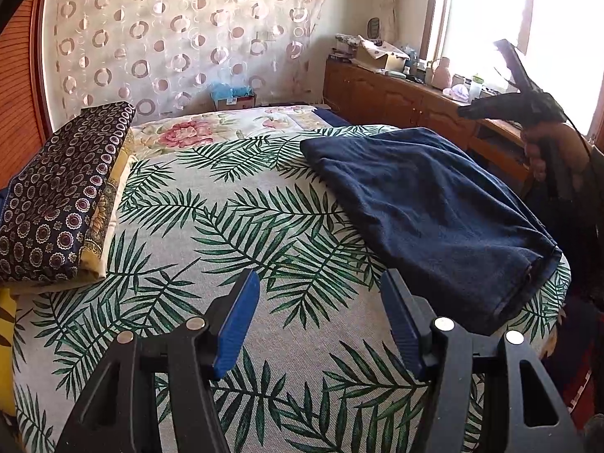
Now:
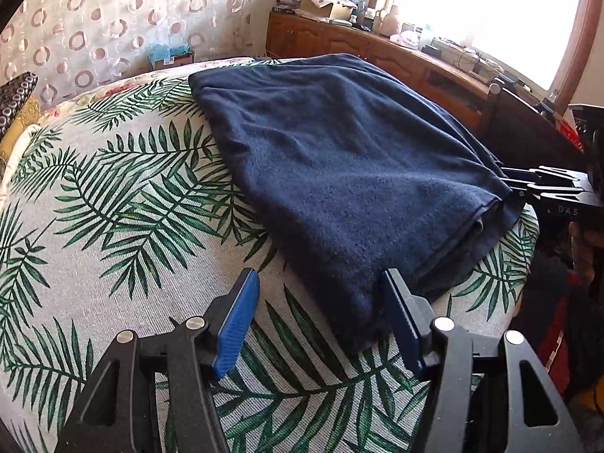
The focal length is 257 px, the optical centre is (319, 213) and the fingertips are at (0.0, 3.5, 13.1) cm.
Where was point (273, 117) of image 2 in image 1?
[382, 192]
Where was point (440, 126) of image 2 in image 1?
[500, 199]
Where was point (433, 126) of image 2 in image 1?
[496, 199]
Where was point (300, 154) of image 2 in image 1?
[412, 227]
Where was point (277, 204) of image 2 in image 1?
[414, 266]
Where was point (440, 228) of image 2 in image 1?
[506, 281]
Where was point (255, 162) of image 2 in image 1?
[386, 233]
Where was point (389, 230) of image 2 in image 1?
[479, 283]
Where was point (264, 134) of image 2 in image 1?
[384, 208]
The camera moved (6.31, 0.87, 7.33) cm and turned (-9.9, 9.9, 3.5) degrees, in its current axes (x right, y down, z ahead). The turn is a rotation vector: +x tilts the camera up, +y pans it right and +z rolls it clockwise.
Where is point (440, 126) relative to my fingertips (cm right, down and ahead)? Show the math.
In image 1: (500, 199)
Lens distortion: too large to triangulate
Estimated depth ≈ 22.6 cm
Right of the camera ≈ 12.0 cm
Down from the camera ≈ -8.7 cm
From the fingertips = (right, down, depth) - fingertips = (12.0, -8.7, 22.6) - (0.0, 3.5, 13.1) = (12.0, -12.2, 9.5) cm
Between the fingers? no
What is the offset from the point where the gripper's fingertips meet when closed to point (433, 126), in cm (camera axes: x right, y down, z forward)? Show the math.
In image 1: (496, 199)
Lens distortion: too large to triangulate
Estimated depth ≈ 22.7 cm
Right of the camera ≈ 11.3 cm
Down from the camera ≈ -8.7 cm
From the fingertips = (right, down, depth) - fingertips = (11.3, -8.7, 22.7) - (0.0, 3.5, 13.1) = (11.3, -12.2, 9.6) cm
Between the fingers? no
